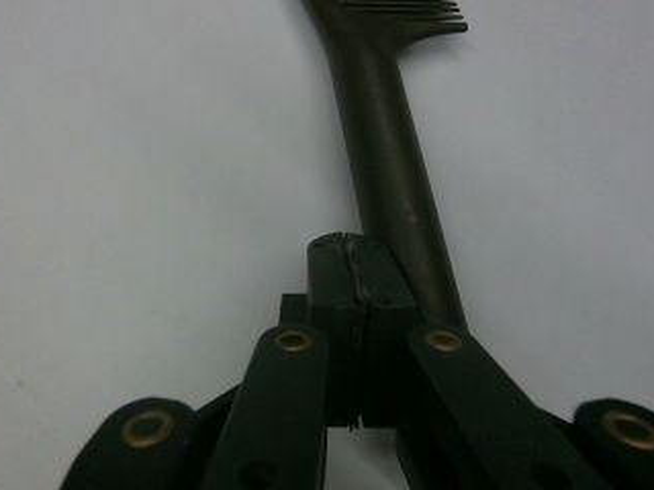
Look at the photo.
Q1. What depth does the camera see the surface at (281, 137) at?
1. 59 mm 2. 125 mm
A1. 2. 125 mm

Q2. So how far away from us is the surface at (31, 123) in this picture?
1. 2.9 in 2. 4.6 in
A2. 2. 4.6 in

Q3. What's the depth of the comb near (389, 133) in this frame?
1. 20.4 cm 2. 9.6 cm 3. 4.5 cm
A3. 2. 9.6 cm

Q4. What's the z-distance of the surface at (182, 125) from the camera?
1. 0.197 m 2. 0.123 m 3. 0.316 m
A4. 2. 0.123 m

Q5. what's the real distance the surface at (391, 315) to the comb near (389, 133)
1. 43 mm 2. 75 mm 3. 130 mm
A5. 1. 43 mm

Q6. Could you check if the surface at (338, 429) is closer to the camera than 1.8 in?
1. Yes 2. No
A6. 2. No

